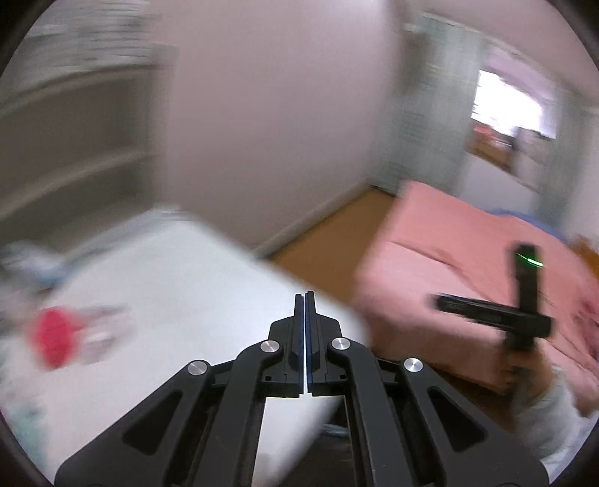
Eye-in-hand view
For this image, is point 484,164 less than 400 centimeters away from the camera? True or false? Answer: true
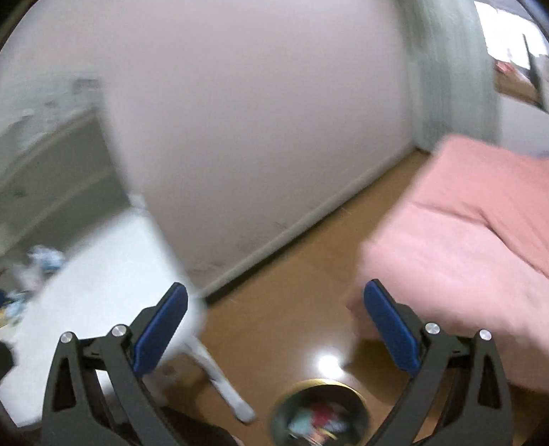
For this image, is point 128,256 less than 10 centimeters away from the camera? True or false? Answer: false
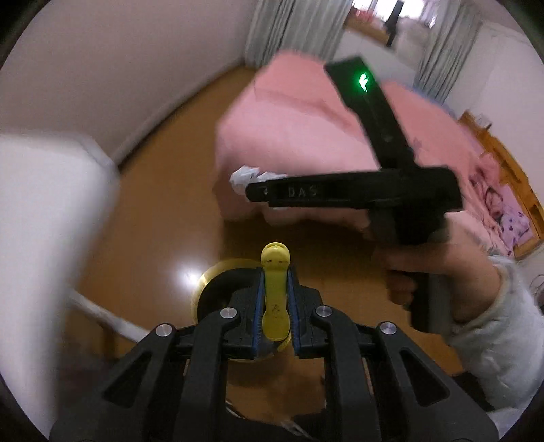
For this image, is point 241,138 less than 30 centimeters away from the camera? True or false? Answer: false
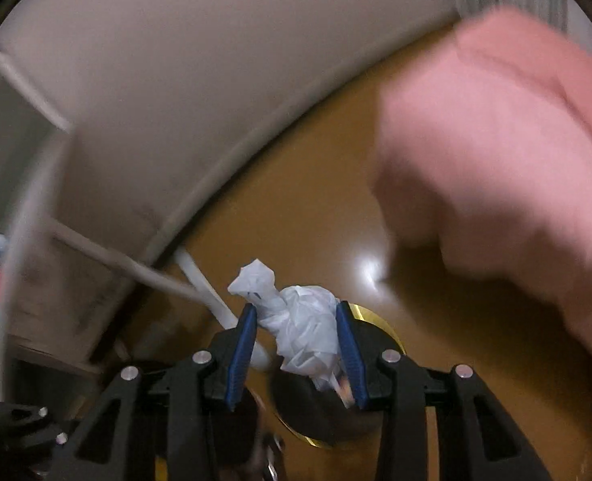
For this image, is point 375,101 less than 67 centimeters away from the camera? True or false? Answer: false
